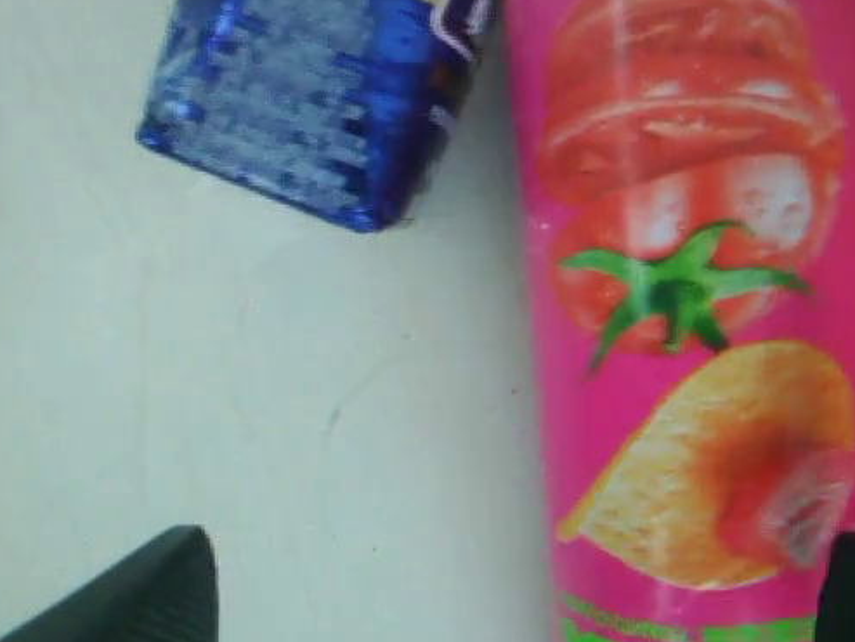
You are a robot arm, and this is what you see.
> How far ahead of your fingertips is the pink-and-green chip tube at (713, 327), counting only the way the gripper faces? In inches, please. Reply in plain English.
Along the tool axis, the pink-and-green chip tube at (713, 327) sits beyond the tool tip by 0.9 in.
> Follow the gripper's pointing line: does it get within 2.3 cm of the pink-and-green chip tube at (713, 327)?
No.
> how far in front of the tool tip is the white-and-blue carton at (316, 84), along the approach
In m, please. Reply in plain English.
In the pointing direction, the distance still to close between the jaws and the white-and-blue carton at (316, 84) is 0.044 m.
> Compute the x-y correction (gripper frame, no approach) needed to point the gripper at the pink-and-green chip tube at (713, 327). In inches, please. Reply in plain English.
Aligning the claw with the pink-and-green chip tube at (713, 327) in gripper coordinates takes 1.1 in to the right and 1.2 in up.
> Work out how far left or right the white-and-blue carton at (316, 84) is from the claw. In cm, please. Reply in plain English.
The lateral move that lines the hand up with the white-and-blue carton at (316, 84) is 3.4 cm to the left.
